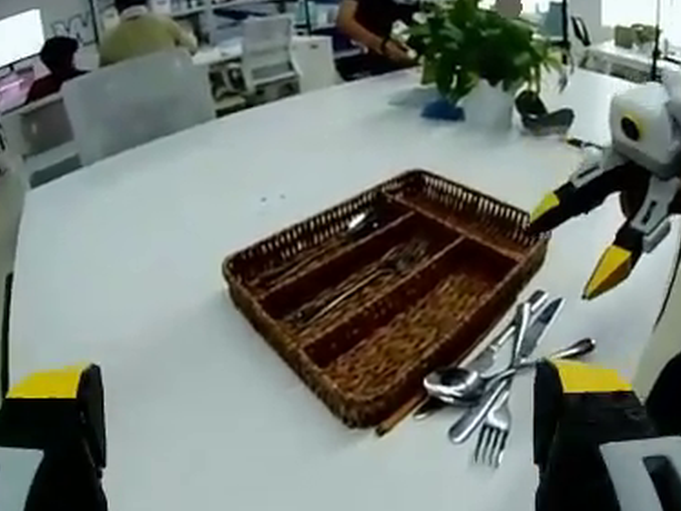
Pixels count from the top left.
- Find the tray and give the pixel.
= x=321, y=284
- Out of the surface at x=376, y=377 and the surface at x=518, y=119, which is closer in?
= surface at x=376, y=377
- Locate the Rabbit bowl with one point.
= not in this picture
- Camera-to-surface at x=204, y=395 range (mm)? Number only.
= 346
